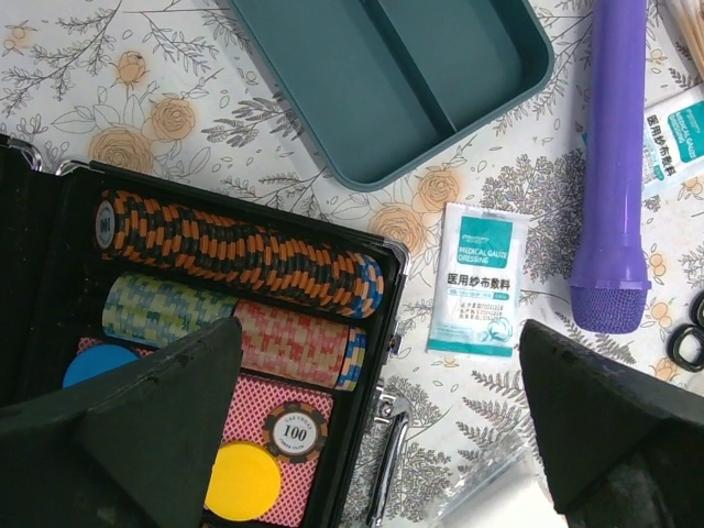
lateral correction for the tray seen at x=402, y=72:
14mm to the right
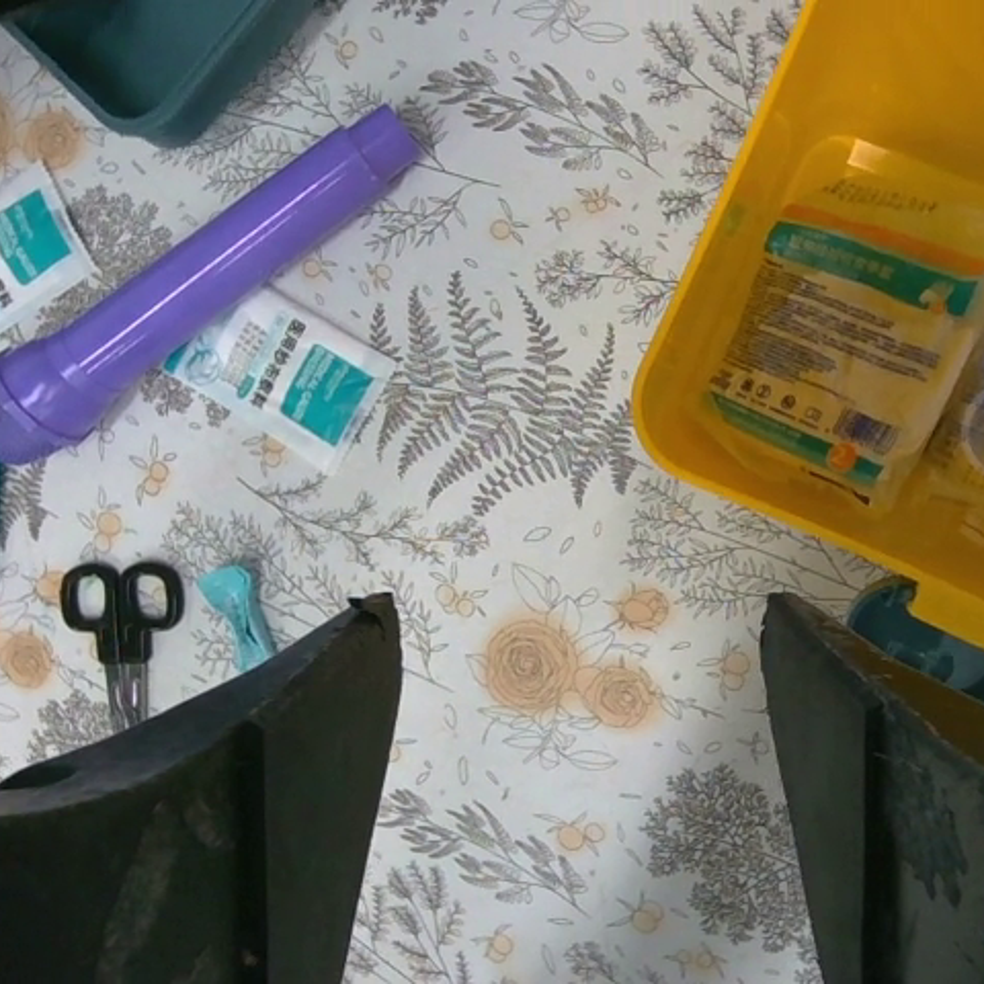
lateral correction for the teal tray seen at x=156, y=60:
196mm to the left
